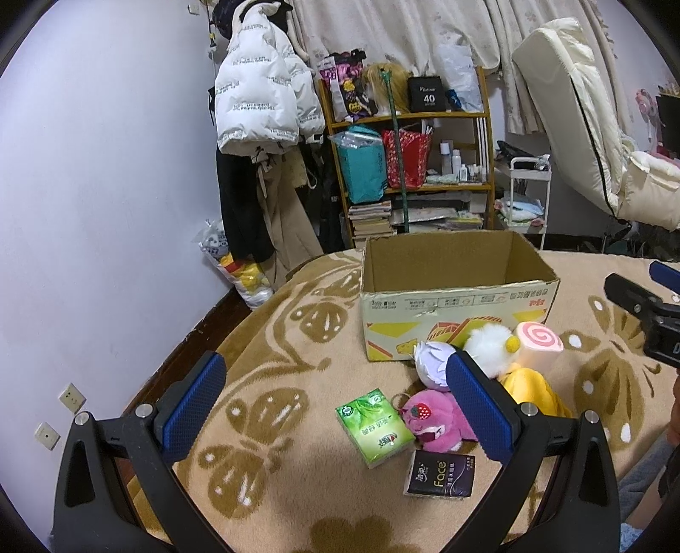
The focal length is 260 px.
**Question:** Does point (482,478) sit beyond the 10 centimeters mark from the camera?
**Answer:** yes

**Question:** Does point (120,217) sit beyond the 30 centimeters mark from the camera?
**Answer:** yes

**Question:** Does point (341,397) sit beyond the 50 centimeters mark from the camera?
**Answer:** no

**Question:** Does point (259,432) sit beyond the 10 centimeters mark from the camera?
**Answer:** yes

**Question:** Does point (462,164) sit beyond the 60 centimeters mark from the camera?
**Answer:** yes

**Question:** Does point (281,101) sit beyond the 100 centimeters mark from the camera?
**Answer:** no

